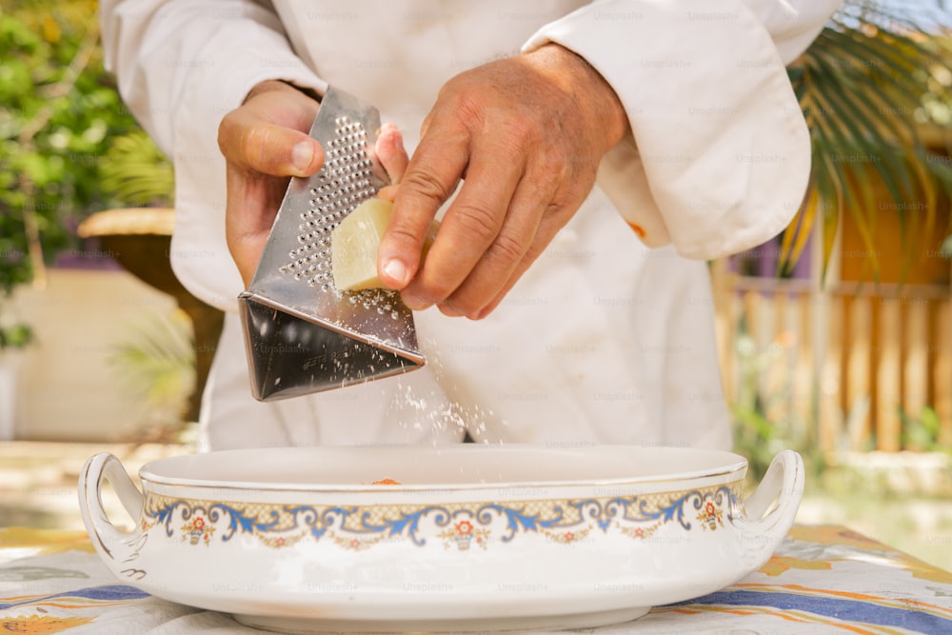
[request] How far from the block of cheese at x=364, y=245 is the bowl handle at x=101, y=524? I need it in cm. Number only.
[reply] 18.2
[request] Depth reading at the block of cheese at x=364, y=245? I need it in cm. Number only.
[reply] 76.7
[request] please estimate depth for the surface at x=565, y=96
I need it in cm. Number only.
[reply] 77.1
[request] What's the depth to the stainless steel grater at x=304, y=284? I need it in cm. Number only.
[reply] 75.6
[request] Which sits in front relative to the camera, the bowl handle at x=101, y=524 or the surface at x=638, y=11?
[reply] bowl handle at x=101, y=524
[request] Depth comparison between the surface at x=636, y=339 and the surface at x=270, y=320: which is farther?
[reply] surface at x=636, y=339
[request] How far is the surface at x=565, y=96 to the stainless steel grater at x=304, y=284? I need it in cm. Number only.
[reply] 15.9
